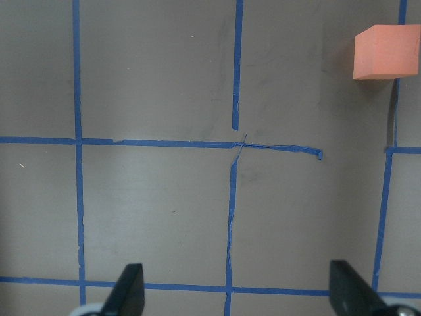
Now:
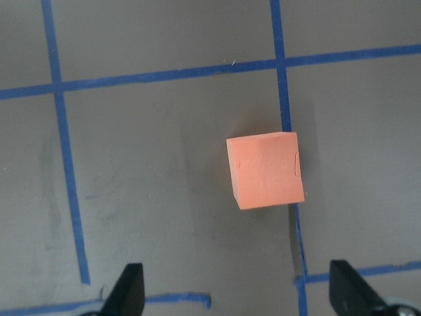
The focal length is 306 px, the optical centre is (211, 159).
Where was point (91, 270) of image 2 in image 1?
[240, 120]
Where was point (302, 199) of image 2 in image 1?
[416, 73]
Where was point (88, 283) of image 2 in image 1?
[236, 129]
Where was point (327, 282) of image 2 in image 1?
[409, 154]
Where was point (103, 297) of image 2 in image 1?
[245, 142]
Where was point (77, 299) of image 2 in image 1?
[226, 141]
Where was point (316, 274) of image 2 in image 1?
[402, 147]
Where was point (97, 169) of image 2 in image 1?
[258, 46]
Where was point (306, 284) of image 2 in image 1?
[393, 154]
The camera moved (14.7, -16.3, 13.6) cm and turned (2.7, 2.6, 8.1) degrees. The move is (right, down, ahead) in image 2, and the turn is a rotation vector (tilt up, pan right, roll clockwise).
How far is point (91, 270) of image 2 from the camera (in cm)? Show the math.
Same point in image 1: (240, 120)
Lens distortion: small
With the camera's turn undone = (240, 120) rotated by (-2.7, -2.6, -8.1) degrees = (221, 132)
Shift in y = 132 - 270 = -138 px
Pixels from centre = 132 - 159 = -27 px
Depth = (focal length * move down - pixels from centre * move ahead) / shift = (306 * (-16.3) - (-27) * 13.6) / (-138) = (-4987.8 - (-367.2)) / (-138) = -4620.6 / (-138) = 33.5 cm
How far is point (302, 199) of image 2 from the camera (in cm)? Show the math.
Same point in image 1: (416, 73)
Lens distortion: small
With the camera's turn undone = (416, 73) rotated by (-2.7, -2.6, -8.1) degrees = (381, 65)
Shift in y = 65 - 199 = -134 px
Pixels from centre = 65 - 159 = -94 px
Depth = (focal length * move down - pixels from centre * move ahead) / shift = (306 * (-16.3) - (-94) * 13.6) / (-134) = (-4987.8 - (-1278.4)) / (-134) = -3709.4 / (-134) = 27.7 cm
